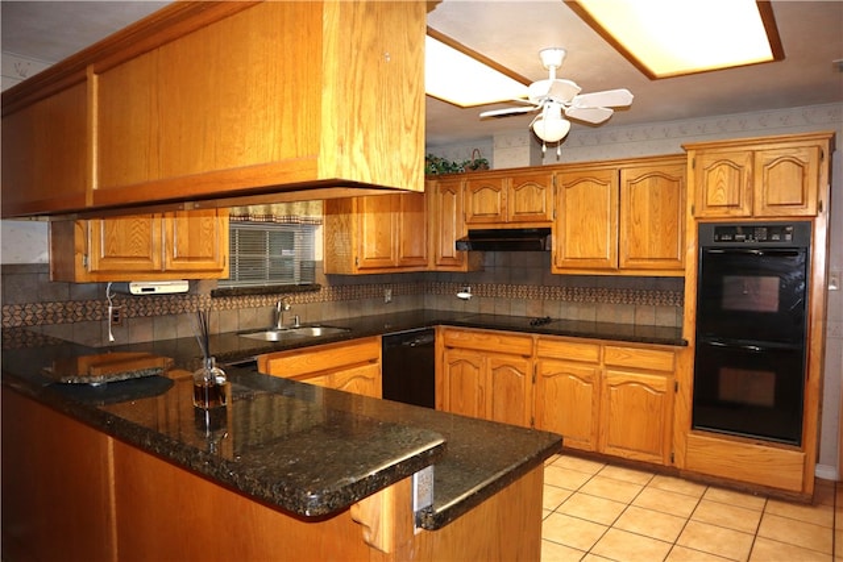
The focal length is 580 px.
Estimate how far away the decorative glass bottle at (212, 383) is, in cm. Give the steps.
Edges: (210, 356), (210, 409)
Real size ≈ 15.3 cm
Size in the image = 409 − 356 = 53 px
Depth = focal length × real size ÷ size in the image = 580 × 15.3 ÷ 53 = 167.4 cm
